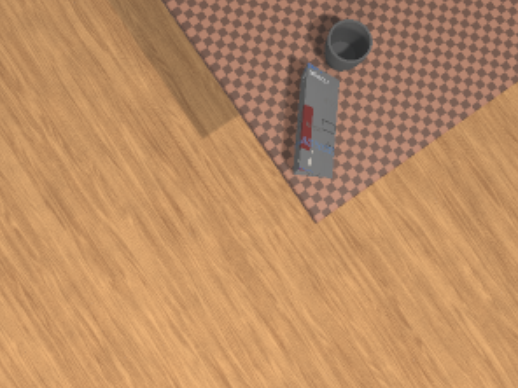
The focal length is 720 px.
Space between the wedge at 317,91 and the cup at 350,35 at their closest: 1.0 cm
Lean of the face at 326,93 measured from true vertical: 37°
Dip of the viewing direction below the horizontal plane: 84°
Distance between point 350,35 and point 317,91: 9.5 cm
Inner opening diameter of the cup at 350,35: 5.1 cm
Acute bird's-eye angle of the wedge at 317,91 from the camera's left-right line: 85°
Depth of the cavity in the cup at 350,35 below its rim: 6.5 cm
